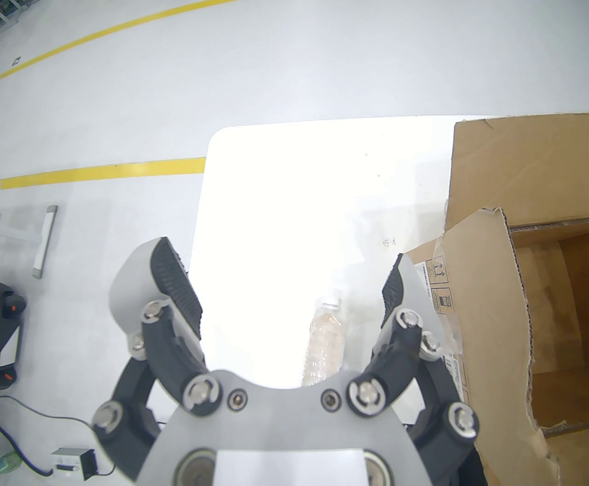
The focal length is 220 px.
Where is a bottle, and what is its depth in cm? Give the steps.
Pixel: (324, 360)
Edge pixels: (309, 337), (344, 342)
Size in pixels = sqrt((344 - 309)^2 + (342 - 337)^2) = 35 px
Physical size: about 6.3 cm
Depth = focal length * physical size / size in pixels = 220 * 6.3 / 35 = 39.6 cm
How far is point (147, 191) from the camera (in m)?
1.272
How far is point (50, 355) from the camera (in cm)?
116.2
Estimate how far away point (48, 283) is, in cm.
125.7
